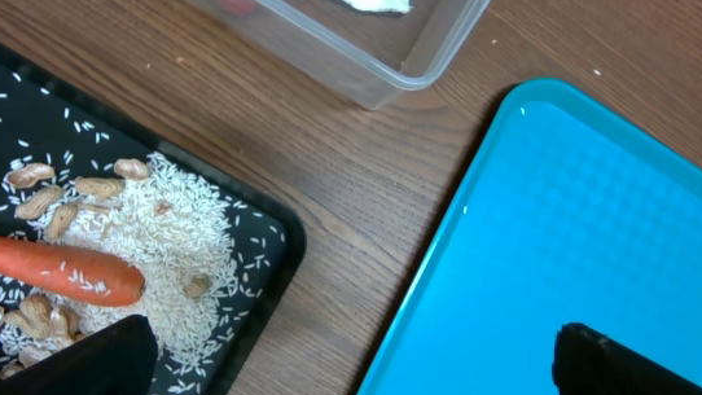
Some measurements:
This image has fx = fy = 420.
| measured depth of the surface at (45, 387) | 0.06 meters. |
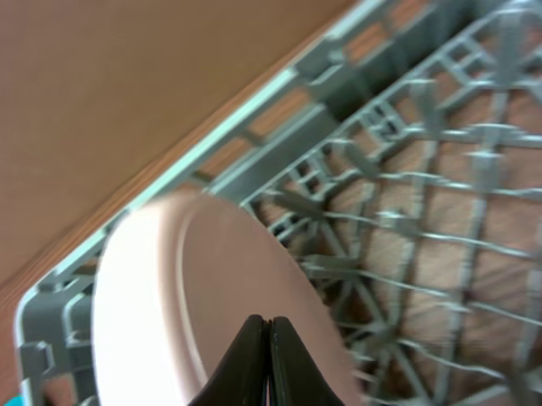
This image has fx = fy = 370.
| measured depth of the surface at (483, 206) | 0.25 meters. |
